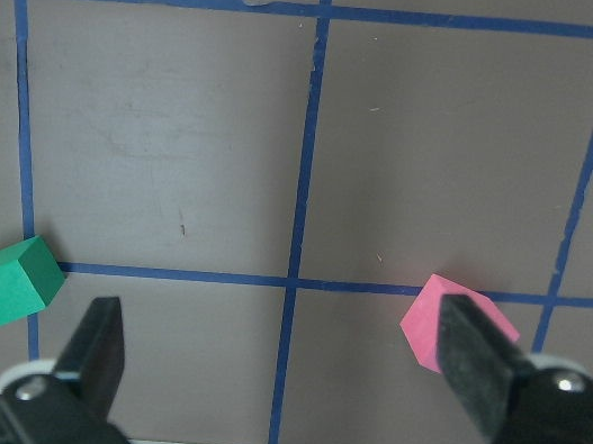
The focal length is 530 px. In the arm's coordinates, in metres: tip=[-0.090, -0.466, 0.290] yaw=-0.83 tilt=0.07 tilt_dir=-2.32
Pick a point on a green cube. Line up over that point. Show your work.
Green cube: at (19, 280)
Where the gripper would land: (261, 128)
Gap right in the image ≈ -0.198 m
Gap up in the image ≈ -0.111 m
Image right, in the arm's axes = (cos(yaw), sin(yaw)) = (cos(-0.83), sin(-0.83)) = (0.675, -0.738)
Image up, in the arm's axes = (-sin(yaw), cos(yaw)) = (0.738, 0.675)
Move = gap right × image right + gap up × image up = -0.198 × (0.675, -0.738) + (-0.111) × (0.738, 0.675) = (-0.216, 0.071) m
Target = tip + move = (-0.090, -0.466) + (-0.216, 0.071) = (-0.306, -0.395) m
Length of the move = √((-0.216)² + 0.071²) = 0.227 m
Lined up to begin with (within 0.02 m)? 0.227 ≥ 0.02, so no
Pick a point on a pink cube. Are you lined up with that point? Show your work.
Pink cube: at (419, 324)
Where the gripper would land: (261, 128)
Gap right in the image ≈ 0.134 m
Gap up in the image ≈ -0.170 m
Image right, in the arm's axes = (cos(yaw), sin(yaw)) = (cos(-0.83), sin(-0.83)) = (0.675, -0.738)
Image up, in the arm's axes = (-sin(yaw), cos(yaw)) = (0.738, 0.675)
Move = gap right × image right + gap up × image up = 0.134 × (0.675, -0.738) + (-0.170) × (0.738, 0.675) = (-0.035, -0.214) m
Target = tip + move = (-0.090, -0.466) + (-0.035, -0.214) = (-0.125, -0.680) m
Length of the move = √((-0.035)² + (-0.214)²) = 0.217 m
Lined up (within 0.02 m)? 0.217 ≥ 0.02, so no
